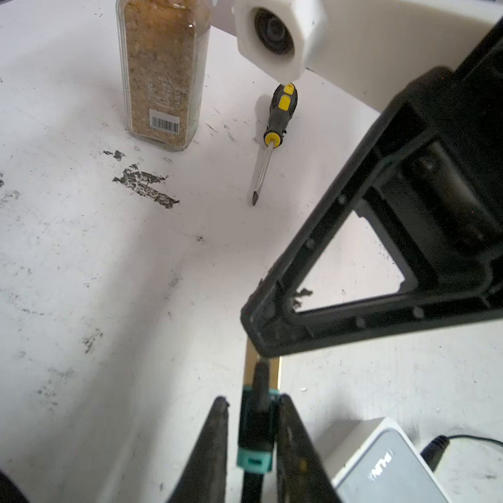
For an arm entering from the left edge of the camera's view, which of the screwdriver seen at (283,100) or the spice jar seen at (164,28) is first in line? the spice jar
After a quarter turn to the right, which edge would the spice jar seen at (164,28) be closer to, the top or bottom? top
